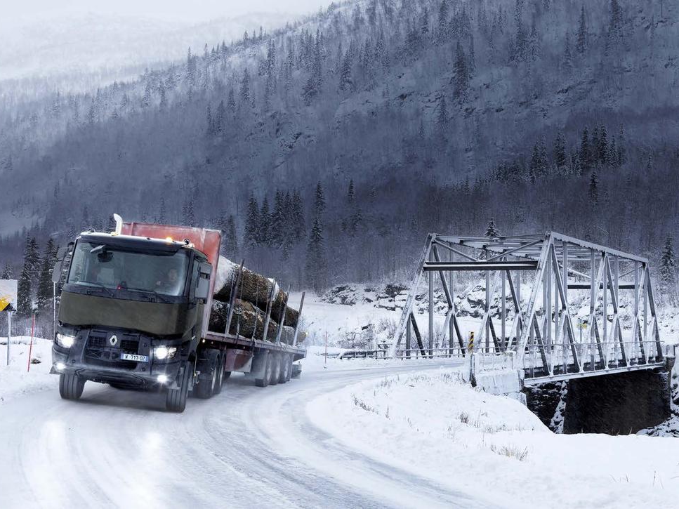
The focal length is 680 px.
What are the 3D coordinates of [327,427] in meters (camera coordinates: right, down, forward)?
(-0.21, 3.02, 11.84)

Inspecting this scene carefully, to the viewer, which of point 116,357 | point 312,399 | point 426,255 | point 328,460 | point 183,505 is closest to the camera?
point 183,505

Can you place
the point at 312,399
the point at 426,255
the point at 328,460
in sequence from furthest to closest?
the point at 426,255, the point at 312,399, the point at 328,460

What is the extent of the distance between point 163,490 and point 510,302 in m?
70.0

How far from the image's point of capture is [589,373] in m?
30.2

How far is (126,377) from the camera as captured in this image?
469 inches

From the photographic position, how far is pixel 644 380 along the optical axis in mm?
38165

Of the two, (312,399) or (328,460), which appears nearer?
(328,460)

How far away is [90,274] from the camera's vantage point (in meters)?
12.3

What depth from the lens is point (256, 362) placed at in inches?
740

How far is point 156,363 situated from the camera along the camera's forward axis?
39.2 ft

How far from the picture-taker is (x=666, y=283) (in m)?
77.1

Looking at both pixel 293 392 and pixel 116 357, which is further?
pixel 293 392

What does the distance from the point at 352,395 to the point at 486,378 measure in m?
8.45

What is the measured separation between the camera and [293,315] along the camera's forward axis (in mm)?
23124

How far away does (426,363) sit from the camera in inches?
1258

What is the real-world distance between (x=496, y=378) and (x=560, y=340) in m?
15.6

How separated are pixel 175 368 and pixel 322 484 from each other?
5.36 metres

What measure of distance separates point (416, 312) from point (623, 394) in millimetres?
40500

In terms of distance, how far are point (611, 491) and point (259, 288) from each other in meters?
12.9

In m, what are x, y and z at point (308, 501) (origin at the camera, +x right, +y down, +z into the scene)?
(-0.32, 2.53, 6.96)

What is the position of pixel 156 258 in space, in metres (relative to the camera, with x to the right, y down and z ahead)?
(-3.33, 0.06, 12.37)
